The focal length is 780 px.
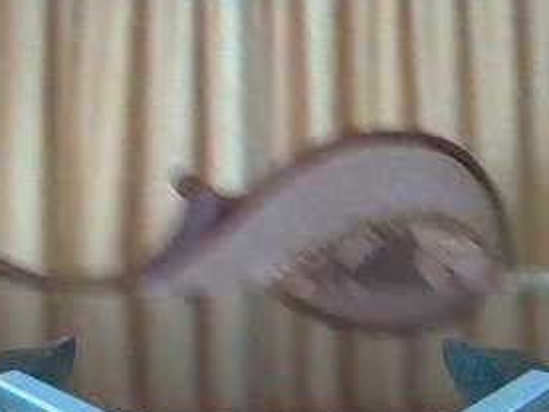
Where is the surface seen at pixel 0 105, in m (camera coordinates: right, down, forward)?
(-0.879, -0.323, 2.429)

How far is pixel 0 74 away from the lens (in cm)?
242.7

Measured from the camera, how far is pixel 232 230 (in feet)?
6.344

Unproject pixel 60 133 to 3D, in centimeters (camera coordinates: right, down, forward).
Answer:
(-68.6, -23.3, 243.7)

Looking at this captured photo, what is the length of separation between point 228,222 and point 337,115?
719 mm

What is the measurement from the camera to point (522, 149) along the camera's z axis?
8.281 ft

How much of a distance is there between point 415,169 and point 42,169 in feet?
3.871

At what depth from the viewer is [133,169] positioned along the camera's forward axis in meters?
2.450

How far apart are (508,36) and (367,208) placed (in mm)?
1008

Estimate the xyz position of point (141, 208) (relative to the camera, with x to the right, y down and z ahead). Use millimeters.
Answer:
(-425, 8, 2456)

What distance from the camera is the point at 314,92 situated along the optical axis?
2.495 meters

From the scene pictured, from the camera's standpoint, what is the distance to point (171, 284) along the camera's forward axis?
1835 mm

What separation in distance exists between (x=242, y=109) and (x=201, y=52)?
230 millimetres

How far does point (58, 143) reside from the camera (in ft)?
7.982

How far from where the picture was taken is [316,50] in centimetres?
249.3

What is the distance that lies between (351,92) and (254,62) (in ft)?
1.082

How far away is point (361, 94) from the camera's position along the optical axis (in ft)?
8.283
